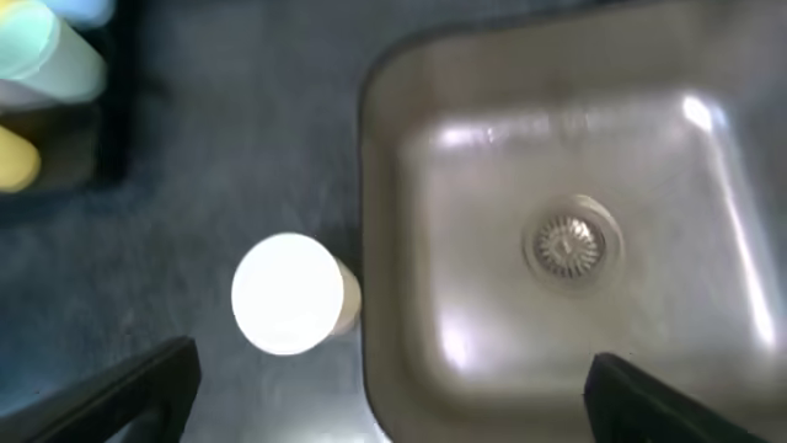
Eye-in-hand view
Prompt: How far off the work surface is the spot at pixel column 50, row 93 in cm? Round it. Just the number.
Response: 4

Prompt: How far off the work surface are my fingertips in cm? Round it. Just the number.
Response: 23

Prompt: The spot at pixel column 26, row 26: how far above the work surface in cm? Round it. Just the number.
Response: 8

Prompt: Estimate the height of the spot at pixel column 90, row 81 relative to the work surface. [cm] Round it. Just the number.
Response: 2

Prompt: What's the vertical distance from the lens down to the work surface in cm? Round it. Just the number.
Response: 33

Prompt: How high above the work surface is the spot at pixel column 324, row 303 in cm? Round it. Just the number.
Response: 9

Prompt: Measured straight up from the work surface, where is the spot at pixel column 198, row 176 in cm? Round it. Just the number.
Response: 0

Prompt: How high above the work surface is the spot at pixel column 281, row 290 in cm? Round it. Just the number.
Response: 9

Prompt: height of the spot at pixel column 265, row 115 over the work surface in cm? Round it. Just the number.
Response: 0

